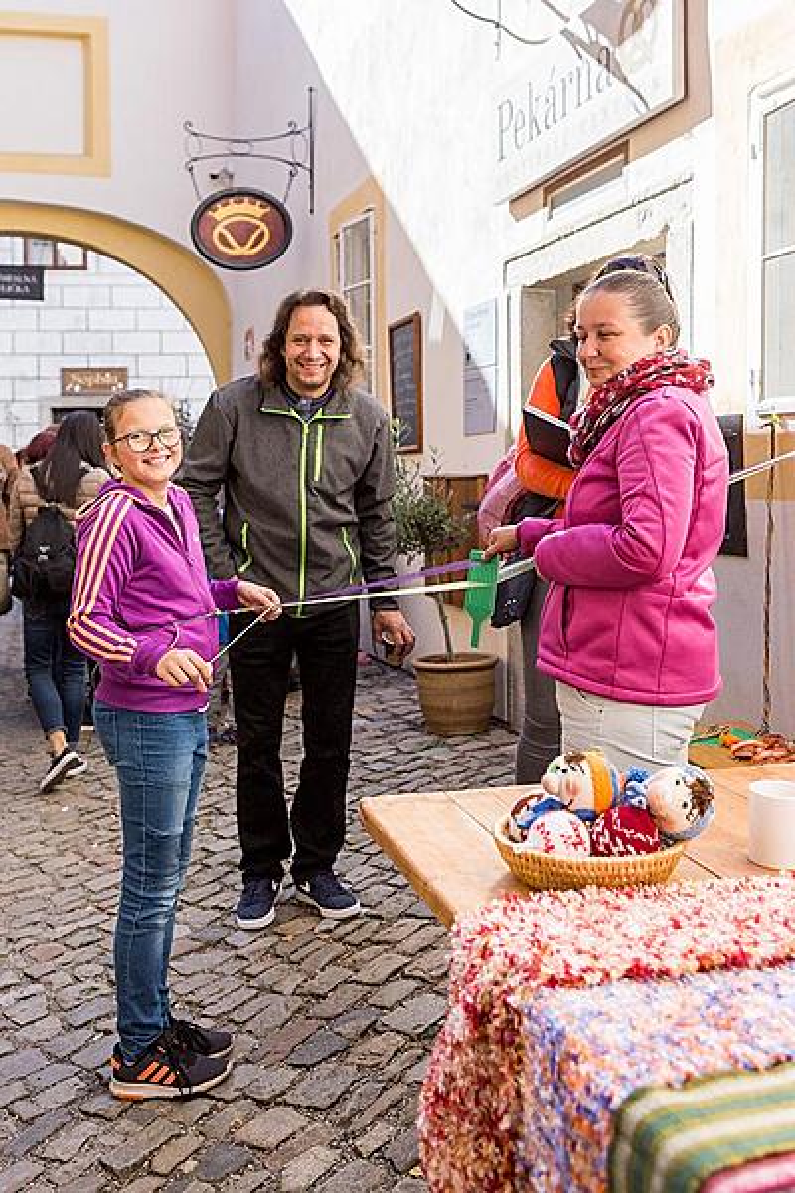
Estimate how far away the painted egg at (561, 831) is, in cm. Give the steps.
Endpoints: (523, 841), (591, 841)
Physical size: about 8.7 cm
Size in pixels = 591 - 523 = 68 px
Focal length: about 1360 px
Distance from the camera = focal length * physical size / size in pixels = 1360 * 8.7 / 68 = 174.0 cm
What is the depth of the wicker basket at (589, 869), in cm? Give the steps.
Endpoints: (493, 841), (675, 870)
Physical size: about 23.4 cm
Size in pixels = sqrt((675 - 493)^2 + (870 - 841)^2) = 184 px
Distance from the camera = focal length * physical size / size in pixels = 1360 * 23.4 / 184 = 173.0 cm
